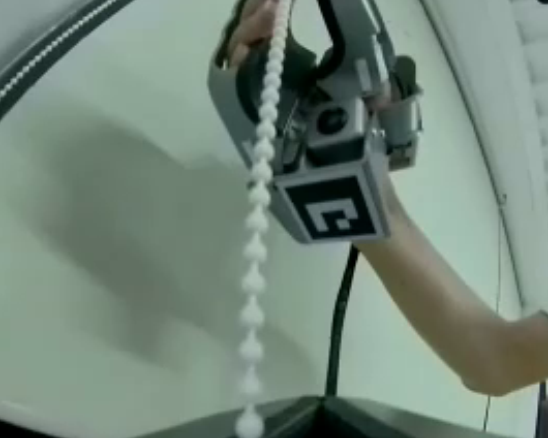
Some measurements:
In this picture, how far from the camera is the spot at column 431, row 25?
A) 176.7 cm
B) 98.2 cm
B)

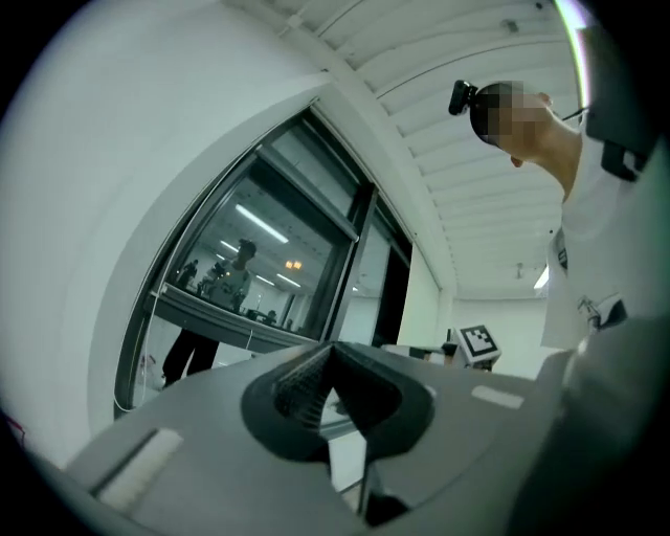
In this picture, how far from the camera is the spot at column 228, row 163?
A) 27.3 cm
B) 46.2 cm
B)

